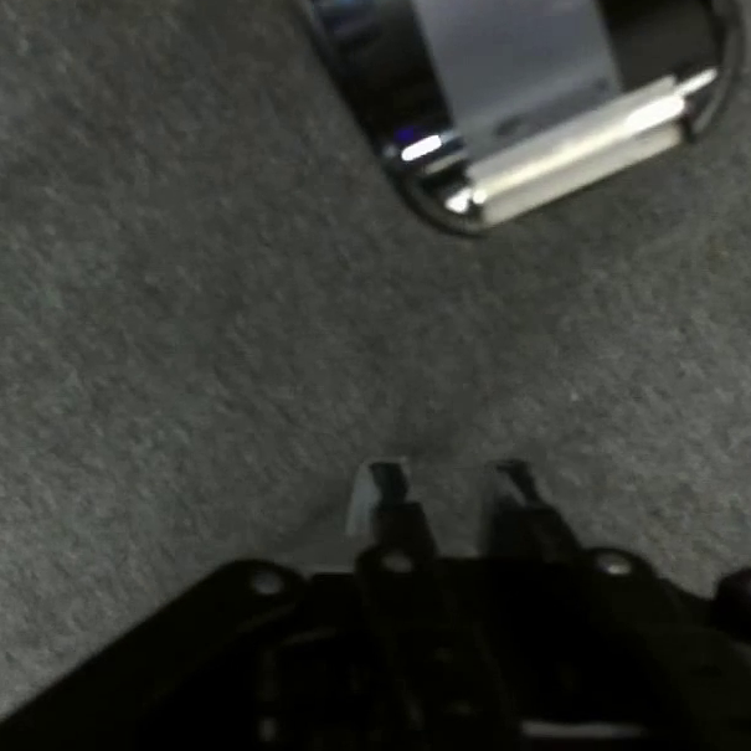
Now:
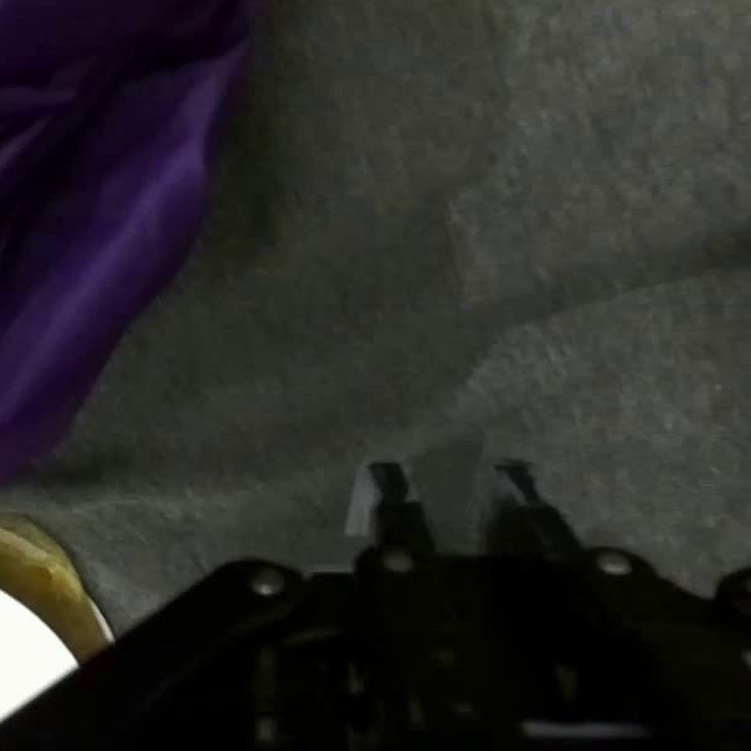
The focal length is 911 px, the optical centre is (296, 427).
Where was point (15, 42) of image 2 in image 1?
out of view
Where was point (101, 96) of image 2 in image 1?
out of view
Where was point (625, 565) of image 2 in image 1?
on the gripper
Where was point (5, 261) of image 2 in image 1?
out of view
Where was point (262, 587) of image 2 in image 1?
on the gripper
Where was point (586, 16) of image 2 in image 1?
out of view
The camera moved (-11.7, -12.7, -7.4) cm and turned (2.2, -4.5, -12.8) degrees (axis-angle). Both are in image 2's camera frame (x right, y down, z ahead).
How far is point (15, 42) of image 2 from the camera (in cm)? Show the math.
Same point in image 1: out of view, so can't triangulate
Estimated depth ~ 13.6 cm
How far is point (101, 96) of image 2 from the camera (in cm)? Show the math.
Same point in image 1: out of view, so can't triangulate
Estimated depth ~ 15.4 cm
